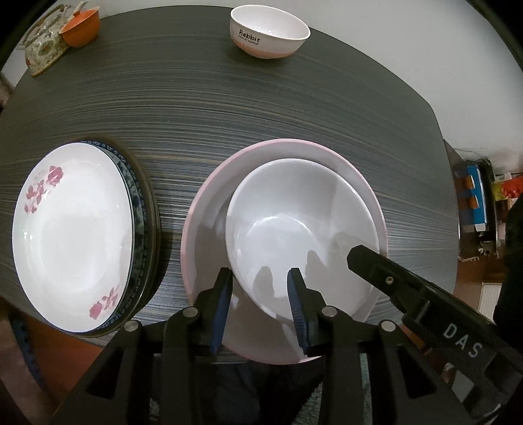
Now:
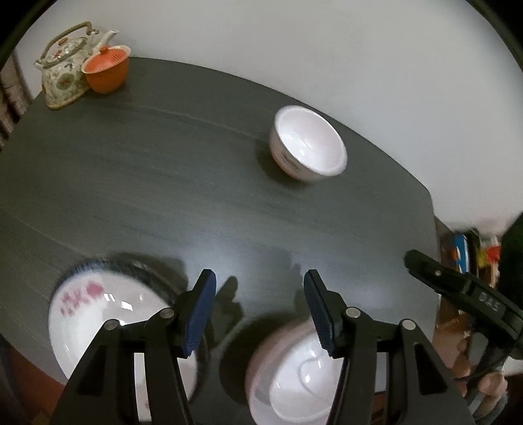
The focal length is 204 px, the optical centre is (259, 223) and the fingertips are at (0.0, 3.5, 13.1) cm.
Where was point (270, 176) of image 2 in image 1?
[236, 60]
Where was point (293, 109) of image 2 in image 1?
[248, 6]
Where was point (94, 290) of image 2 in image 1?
[55, 177]
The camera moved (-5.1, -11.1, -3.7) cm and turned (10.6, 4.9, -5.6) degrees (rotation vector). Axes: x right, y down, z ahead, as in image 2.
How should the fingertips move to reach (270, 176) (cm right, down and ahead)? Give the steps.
Match in image 1: (236, 60)
Lens distortion: too large to triangulate
Depth by eye ≈ 26.1 cm
Right of the camera = (x - centre x) × depth / focal length = (270 - 259) × 26.1 / 204 = 1.4 cm
Down from the camera = (y - centre y) × depth / focal length = (176 - 223) × 26.1 / 204 = -6.0 cm
From the fingertips = (right, down, depth) - fingertips = (1.4, -6.0, 26.1) - (0.0, 3.5, 13.1) = (1.4, -9.5, 13.0) cm
Between the fingers? no
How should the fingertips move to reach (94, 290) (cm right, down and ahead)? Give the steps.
Match in image 1: (55, 177)
Lens distortion: too large to triangulate
Depth by eye ≈ 14.0 cm
Right of the camera ≈ -16.0 cm
Down from the camera ≈ 6.4 cm
From the fingertips = (right, down, depth) - fingertips = (-16.0, 6.4, 14.0) - (0.0, 3.5, 13.1) = (-16.0, 2.9, 0.9) cm
Between the fingers? no
